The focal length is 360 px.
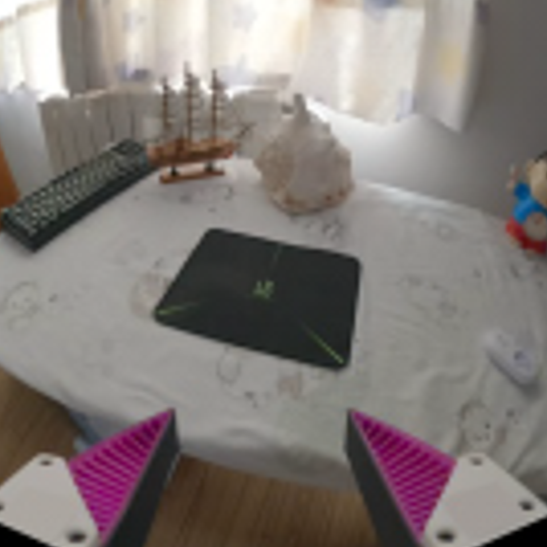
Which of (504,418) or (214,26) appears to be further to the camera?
(214,26)

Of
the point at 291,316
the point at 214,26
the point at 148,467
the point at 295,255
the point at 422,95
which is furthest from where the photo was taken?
the point at 422,95

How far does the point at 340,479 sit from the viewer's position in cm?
32.6

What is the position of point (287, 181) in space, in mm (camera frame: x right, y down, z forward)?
(26, -164, 623)

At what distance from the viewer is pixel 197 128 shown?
2.069 feet

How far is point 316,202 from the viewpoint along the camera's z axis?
0.632m

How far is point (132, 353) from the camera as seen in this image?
394mm

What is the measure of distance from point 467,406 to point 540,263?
0.435 meters

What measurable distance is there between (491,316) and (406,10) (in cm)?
63.9

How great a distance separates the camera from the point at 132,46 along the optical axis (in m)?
0.842

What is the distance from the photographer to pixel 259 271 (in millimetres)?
512

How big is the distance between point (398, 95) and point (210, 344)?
0.667m

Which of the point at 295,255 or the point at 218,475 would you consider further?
the point at 218,475

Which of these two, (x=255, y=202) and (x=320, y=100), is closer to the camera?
(x=255, y=202)

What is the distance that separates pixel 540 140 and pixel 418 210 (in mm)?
508

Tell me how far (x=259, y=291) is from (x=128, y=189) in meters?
0.368

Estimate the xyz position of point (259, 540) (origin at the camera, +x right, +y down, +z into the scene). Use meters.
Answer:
(-0.039, 0.812, 0.859)

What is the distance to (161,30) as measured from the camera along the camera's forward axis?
73.5 centimetres

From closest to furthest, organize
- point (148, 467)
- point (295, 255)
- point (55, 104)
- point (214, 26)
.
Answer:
point (148, 467)
point (295, 255)
point (214, 26)
point (55, 104)

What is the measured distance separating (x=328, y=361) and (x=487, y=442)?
0.753ft

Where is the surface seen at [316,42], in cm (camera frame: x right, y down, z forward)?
(10.1, -53.1, 69.3)

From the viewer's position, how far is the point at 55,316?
1.360ft

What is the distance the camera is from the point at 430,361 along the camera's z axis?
16.54 inches
